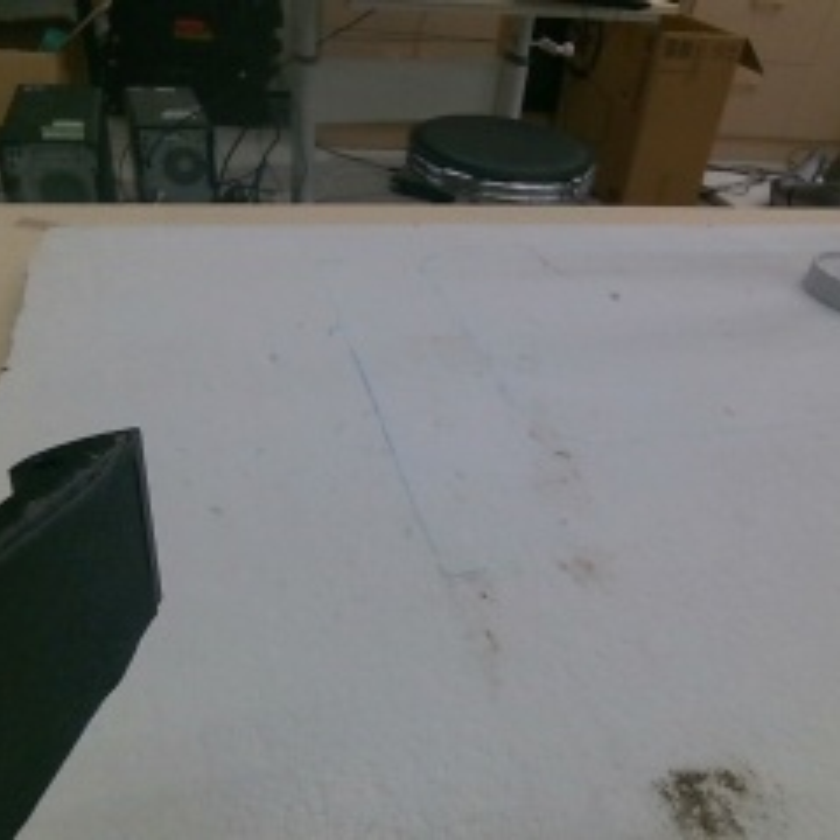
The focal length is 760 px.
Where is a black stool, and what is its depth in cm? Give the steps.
Location: (484, 159)
Endpoints: (407, 159), (593, 159)
Span in pixels = 593 − 407 = 186 px
Physical span ≈ 30.3 cm
Depth = focal length × physical span ÷ span in pixels = 760 × 30.3 ÷ 186 = 123.8 cm
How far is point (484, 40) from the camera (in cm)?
185.9
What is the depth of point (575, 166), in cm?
120.8
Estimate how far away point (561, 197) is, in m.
1.194
